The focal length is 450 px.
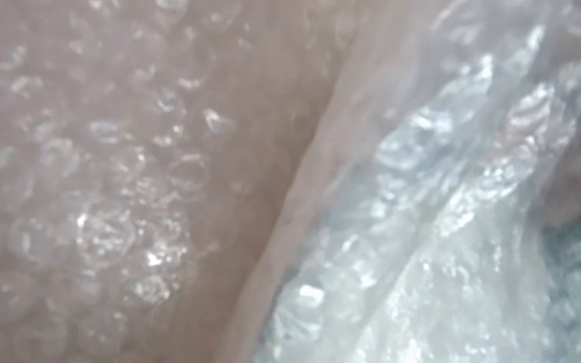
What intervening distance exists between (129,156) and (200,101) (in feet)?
0.06

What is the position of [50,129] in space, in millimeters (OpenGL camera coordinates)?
(-47, 9, -83)

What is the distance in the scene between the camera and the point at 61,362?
0.286 feet

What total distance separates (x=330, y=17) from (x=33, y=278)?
0.09 metres

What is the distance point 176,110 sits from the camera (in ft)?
0.31

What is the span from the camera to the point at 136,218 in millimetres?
93

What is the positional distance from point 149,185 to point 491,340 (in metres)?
0.10

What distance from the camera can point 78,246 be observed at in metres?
0.09

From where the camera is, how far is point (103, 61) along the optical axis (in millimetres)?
87

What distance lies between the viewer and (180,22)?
0.311ft

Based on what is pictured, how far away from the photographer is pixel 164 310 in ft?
0.32

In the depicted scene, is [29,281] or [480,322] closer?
[29,281]

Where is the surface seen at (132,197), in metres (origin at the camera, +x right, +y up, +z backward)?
(-0.034, -0.003, -0.092)

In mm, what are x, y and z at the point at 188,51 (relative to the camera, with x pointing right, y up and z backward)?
(-22, 25, -96)

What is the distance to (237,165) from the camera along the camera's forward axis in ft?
0.34

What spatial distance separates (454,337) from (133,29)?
10.8 centimetres

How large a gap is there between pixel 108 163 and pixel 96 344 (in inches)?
1.48

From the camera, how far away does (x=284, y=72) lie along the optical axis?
0.357 ft

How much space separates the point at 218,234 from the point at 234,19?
45 mm
